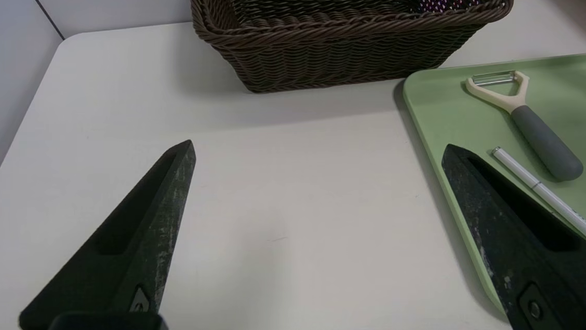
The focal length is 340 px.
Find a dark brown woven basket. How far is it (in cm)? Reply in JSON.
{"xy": [355, 31], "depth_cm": 28.8}
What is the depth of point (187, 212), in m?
0.299
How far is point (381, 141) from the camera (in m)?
0.337
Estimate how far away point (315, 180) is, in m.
0.314
